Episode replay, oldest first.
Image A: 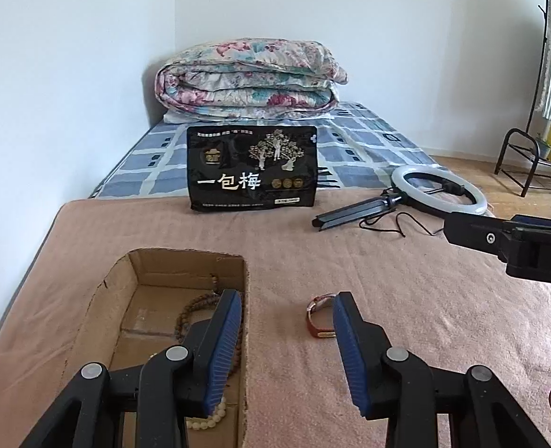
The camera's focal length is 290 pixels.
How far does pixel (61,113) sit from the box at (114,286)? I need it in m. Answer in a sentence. I'd say 0.44 m.
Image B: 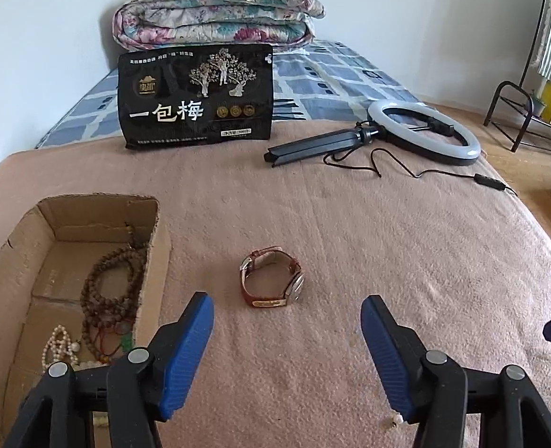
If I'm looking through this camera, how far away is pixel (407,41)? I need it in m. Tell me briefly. Roughly 1.33 m from the viewpoint.
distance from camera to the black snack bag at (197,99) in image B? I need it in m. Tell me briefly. Maybe 0.40 m.
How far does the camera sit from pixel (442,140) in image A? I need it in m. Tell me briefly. About 1.71 m from the camera.
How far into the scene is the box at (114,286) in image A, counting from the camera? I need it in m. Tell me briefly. Somewhere near 0.32 m.
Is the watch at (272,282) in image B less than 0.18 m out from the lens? no
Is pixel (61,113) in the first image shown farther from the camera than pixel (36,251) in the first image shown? yes
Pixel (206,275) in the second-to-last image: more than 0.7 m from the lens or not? no
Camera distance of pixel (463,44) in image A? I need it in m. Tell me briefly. About 1.31 m.
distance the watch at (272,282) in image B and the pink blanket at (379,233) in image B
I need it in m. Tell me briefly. Roughly 0.14 m in a straight line.
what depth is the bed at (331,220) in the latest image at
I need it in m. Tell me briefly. Roughly 0.34 m from the viewpoint.
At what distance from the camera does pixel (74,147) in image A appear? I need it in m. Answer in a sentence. The camera is 0.54 m from pixel (74,147) in image A.
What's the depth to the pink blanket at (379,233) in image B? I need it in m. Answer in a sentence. The pink blanket at (379,233) in image B sits about 0.32 m away.
